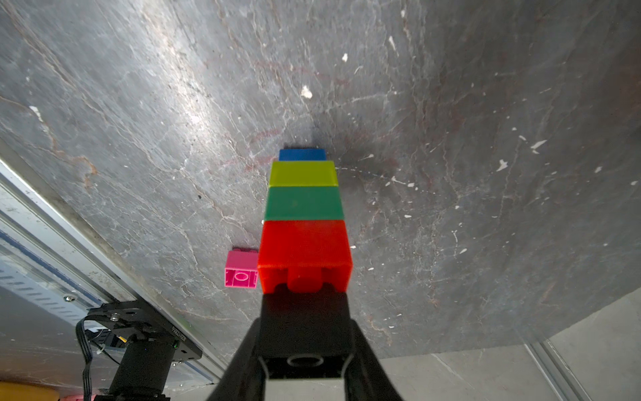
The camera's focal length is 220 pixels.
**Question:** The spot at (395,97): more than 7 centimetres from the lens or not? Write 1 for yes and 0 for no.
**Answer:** 1

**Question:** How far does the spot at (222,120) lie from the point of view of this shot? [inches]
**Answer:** ~5.6 inches

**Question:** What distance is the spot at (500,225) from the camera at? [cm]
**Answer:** ~22.8 centimetres

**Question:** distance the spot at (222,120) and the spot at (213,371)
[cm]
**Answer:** ~54.0 centimetres

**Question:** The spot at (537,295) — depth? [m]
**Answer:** ~0.345 metres

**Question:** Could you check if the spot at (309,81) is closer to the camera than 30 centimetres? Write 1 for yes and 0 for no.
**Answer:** 1

